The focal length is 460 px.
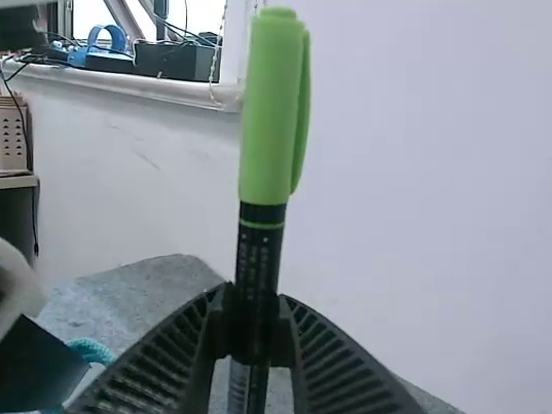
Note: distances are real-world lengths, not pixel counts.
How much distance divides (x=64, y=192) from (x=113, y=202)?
0.217m

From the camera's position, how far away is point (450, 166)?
0.468 meters

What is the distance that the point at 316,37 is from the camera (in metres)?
0.555

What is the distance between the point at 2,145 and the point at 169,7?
1.864 ft

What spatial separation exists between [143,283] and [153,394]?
24.37 inches

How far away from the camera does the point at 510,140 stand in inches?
16.79

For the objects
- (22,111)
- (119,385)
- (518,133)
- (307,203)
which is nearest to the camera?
(119,385)

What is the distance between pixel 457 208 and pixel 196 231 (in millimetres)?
430

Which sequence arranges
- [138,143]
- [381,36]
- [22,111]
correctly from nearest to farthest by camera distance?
[381,36] → [138,143] → [22,111]

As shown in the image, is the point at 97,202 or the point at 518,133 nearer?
the point at 518,133

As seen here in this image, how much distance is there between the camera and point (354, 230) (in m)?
0.557

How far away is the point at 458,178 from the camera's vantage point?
1.521ft

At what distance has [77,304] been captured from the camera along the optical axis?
61.0cm

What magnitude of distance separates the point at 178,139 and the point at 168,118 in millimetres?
41

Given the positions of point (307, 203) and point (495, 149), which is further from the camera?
point (307, 203)

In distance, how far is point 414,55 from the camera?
477 millimetres

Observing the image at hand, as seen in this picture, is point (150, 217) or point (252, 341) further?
point (150, 217)

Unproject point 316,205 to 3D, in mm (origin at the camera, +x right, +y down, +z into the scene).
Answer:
(51, -1, 590)

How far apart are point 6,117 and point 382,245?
40.32 inches

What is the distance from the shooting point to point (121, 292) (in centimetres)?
64.7

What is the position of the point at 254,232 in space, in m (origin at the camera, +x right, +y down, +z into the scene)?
(-0.005, 0.006, 0.112)

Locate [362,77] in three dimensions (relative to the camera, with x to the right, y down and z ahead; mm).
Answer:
(97, -145, 520)

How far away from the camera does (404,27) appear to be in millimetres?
480
